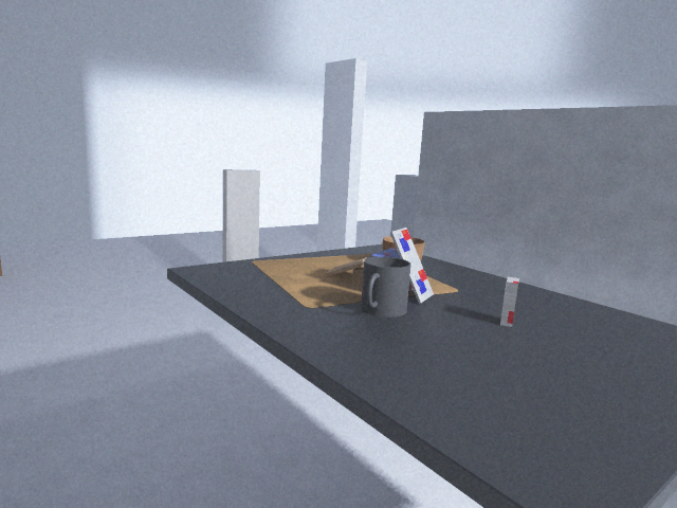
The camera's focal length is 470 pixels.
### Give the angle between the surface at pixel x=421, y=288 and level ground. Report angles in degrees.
62 deg

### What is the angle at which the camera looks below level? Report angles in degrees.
13 deg

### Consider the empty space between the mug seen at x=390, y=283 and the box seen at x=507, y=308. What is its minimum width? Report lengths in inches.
6.9 inches

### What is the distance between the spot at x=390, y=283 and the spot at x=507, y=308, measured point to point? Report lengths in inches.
8.7 inches

